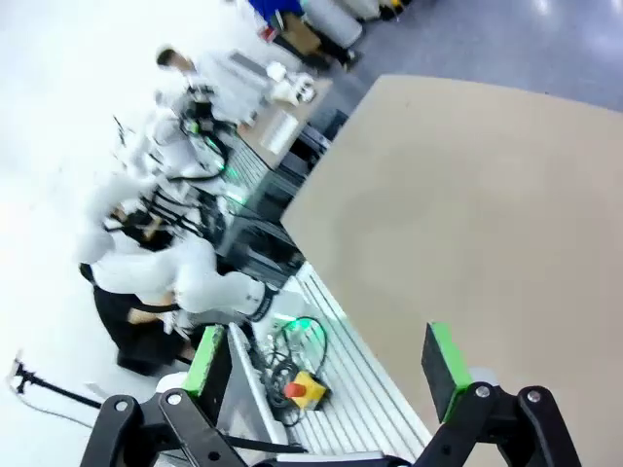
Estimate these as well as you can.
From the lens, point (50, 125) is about 3.06 metres away.
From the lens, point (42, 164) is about 3.20 metres away.
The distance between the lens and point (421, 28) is 2.82 metres.
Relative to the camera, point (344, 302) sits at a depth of 0.75 metres.
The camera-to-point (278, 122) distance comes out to 2.12 metres.
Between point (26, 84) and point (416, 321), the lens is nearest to point (416, 321).
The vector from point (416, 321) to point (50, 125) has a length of 4.26 metres.
